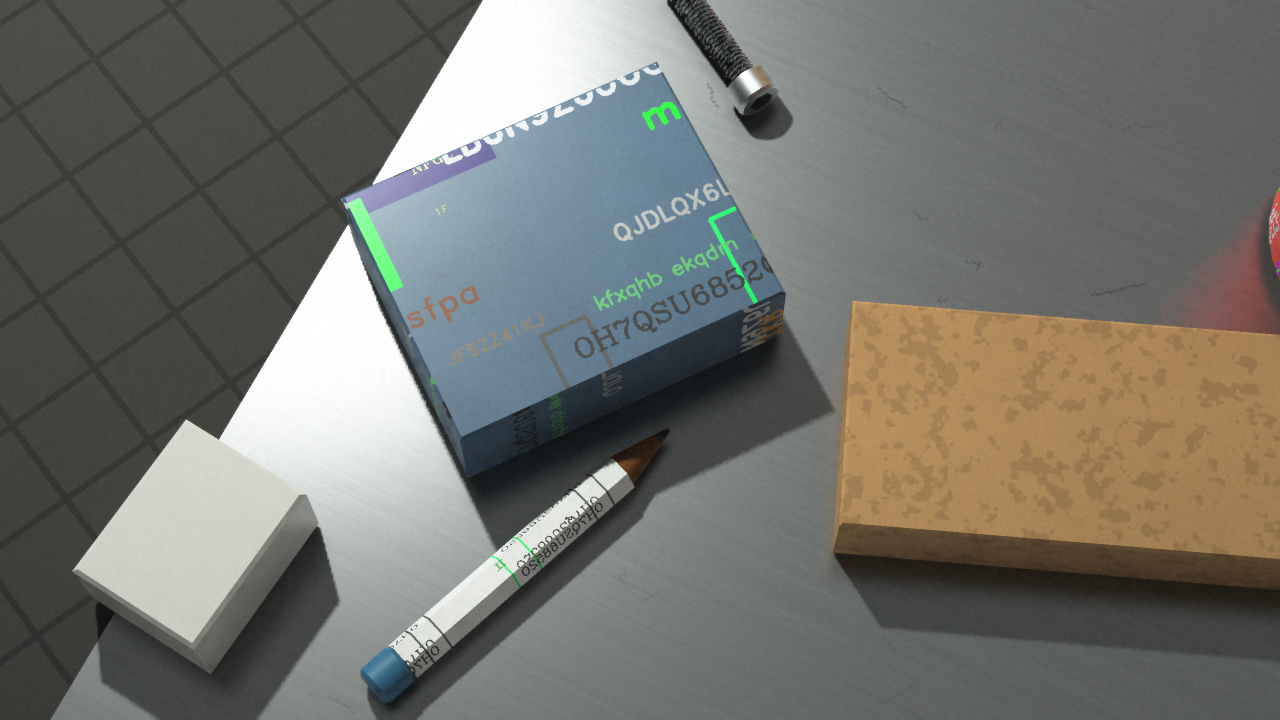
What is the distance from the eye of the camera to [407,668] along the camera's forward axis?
0.56 m

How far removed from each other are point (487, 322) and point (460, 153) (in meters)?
0.05

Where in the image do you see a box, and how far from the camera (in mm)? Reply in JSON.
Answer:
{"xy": [564, 267], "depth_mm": 574}

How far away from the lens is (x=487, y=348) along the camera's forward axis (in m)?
0.57

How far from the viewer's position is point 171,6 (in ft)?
2.08

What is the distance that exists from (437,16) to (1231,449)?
23.7 cm

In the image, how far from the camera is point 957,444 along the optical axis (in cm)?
56.2

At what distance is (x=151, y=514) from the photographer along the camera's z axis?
55.5cm

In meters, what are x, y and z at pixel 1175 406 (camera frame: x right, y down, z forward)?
(0.128, 0.011, 0.566)

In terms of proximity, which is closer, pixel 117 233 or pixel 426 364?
pixel 426 364

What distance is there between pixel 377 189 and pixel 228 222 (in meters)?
0.05

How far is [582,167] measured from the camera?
0.58m

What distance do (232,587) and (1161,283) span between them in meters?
0.24

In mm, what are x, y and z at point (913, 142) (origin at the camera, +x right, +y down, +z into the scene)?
(72, -57, 617)

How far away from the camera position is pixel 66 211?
2.008 feet

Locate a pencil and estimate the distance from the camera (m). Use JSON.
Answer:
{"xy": [507, 570], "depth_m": 0.565}

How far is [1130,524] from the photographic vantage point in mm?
555
